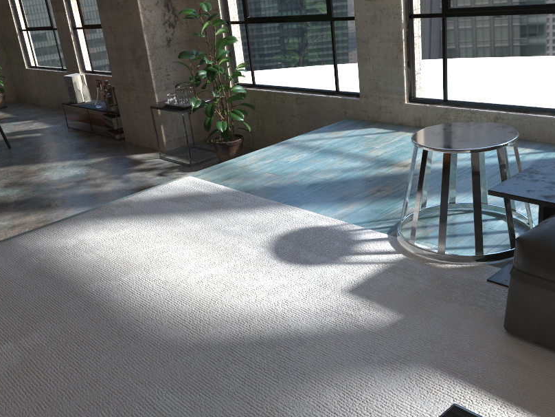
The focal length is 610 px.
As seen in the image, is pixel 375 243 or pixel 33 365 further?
pixel 375 243

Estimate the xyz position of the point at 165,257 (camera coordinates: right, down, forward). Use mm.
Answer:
(-548, 241, 2981)

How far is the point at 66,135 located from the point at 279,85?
3.57 metres

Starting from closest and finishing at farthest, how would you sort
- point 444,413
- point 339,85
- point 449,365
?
1. point 444,413
2. point 449,365
3. point 339,85

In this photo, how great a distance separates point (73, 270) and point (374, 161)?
2052 mm

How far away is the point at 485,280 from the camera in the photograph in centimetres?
244

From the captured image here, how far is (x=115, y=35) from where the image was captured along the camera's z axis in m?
6.66

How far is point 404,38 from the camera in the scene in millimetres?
4578

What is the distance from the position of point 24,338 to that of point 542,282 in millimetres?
1925

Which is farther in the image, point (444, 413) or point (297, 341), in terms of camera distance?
point (297, 341)

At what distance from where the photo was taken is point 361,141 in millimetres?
4517

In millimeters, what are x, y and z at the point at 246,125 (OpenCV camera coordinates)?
(-289, -781, 5745)

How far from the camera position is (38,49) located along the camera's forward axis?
33.3ft

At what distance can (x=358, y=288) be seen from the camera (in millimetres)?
2498

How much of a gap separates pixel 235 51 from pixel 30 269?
3789 millimetres

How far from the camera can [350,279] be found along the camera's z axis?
258 cm

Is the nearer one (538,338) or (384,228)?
(538,338)

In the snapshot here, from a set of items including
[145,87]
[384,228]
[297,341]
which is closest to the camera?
[297,341]

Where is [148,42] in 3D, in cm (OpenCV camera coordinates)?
(-133, -172, 627)

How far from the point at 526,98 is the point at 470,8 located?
72cm

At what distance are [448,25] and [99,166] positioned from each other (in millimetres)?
3814

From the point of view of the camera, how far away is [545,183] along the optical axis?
229 centimetres

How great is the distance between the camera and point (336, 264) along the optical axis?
107 inches
